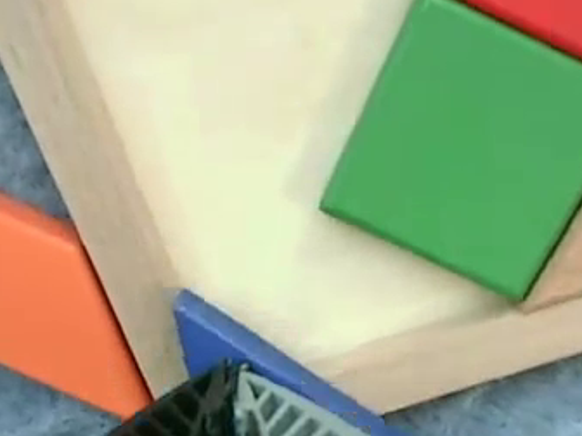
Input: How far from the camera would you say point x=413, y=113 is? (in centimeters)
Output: Approximately 11.8cm.
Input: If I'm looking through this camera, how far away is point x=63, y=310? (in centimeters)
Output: Approximately 12.7cm.
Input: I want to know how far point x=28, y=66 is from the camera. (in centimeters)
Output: Approximately 11.9cm.
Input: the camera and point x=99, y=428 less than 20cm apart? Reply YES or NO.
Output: YES.
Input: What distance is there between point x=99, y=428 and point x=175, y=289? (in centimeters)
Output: Approximately 3.3cm.
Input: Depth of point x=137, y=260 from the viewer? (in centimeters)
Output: Approximately 12.5cm.
